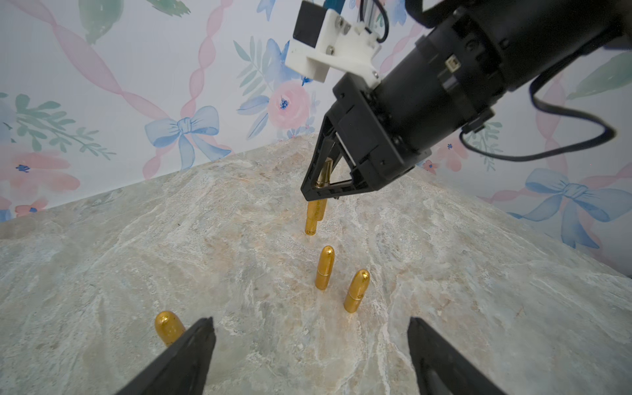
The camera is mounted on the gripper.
camera-to-gold bullet-shaped cap at (167, 328) distance - 0.20 metres
camera-to-point (294, 152) distance - 0.58 metres
camera-to-point (441, 221) distance - 0.44 metres
camera-to-point (117, 103) distance - 0.37 metres
